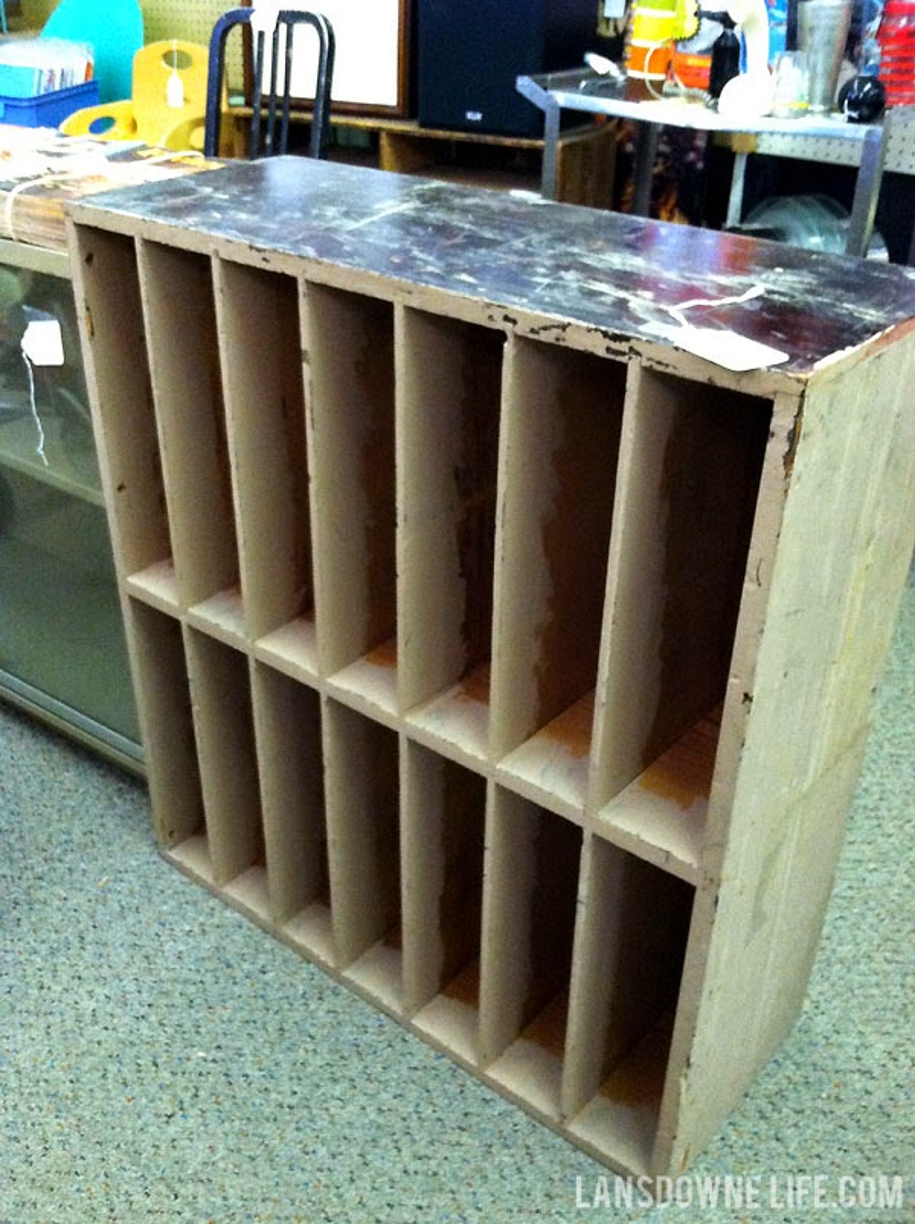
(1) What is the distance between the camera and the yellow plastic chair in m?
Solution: 2.95 m.
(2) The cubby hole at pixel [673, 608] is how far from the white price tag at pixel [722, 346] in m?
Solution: 0.25 m.
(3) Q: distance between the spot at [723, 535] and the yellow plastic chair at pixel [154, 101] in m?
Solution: 1.99 m.
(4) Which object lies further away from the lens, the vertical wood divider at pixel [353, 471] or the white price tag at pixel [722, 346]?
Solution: The vertical wood divider.
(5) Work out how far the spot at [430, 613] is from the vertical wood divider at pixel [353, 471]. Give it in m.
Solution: 0.14 m.
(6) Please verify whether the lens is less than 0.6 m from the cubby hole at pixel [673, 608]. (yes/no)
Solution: No.
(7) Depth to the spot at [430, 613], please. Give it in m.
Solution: 1.38 m.
